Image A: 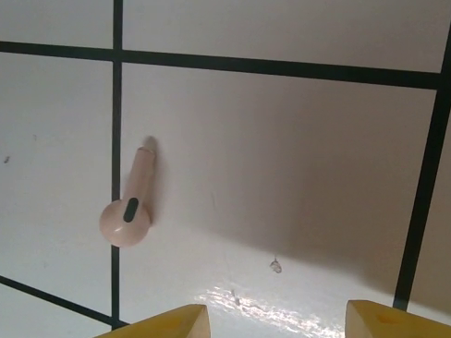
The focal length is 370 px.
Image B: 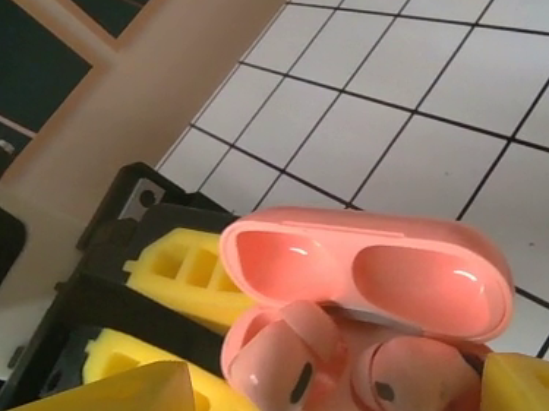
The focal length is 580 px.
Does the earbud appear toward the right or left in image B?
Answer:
right
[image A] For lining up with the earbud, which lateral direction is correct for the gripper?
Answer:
left
